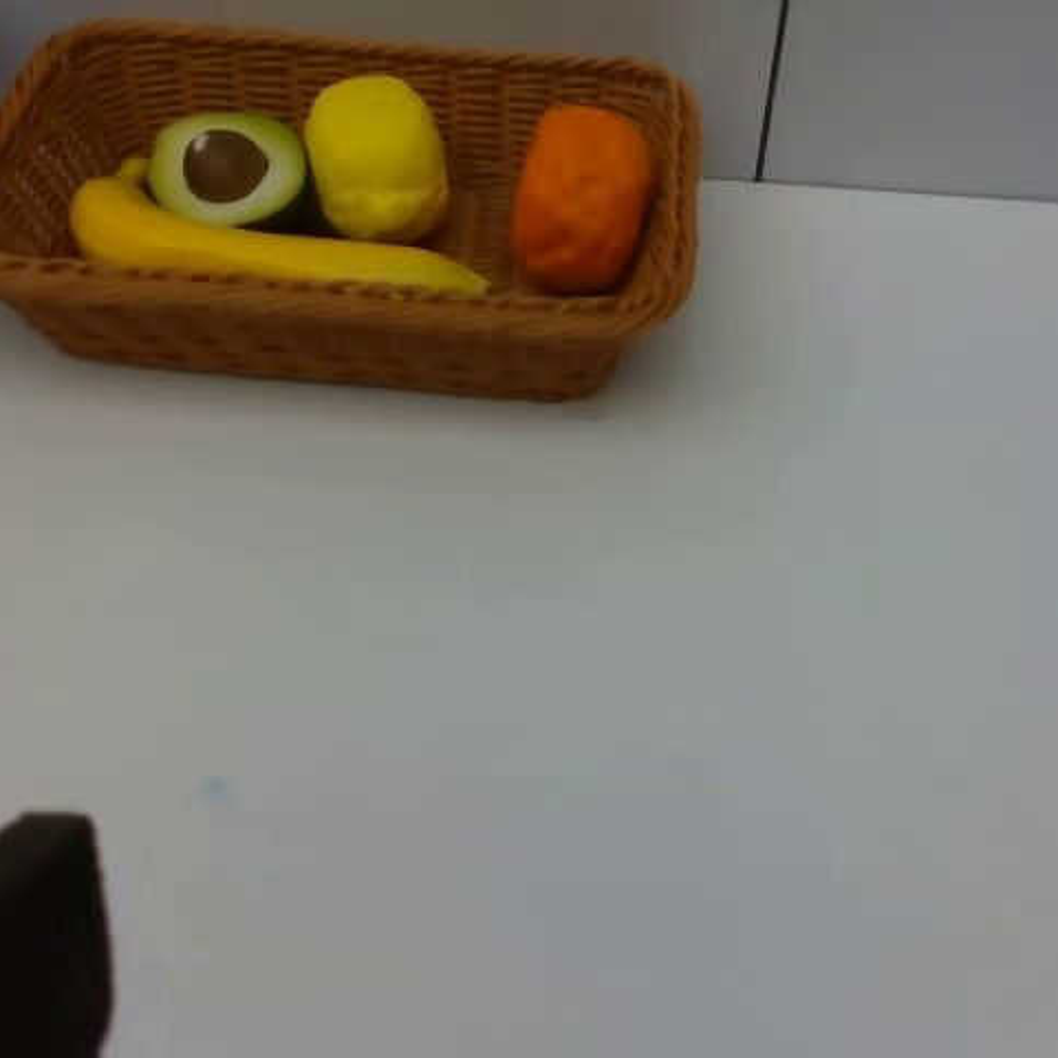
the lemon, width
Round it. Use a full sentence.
The physical width of the lemon comes out to 5 centimetres.

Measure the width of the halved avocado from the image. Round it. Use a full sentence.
The physical width of the halved avocado comes out to 7 centimetres.

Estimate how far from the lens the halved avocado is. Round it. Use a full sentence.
The image puts the halved avocado at a depth of 56 centimetres.

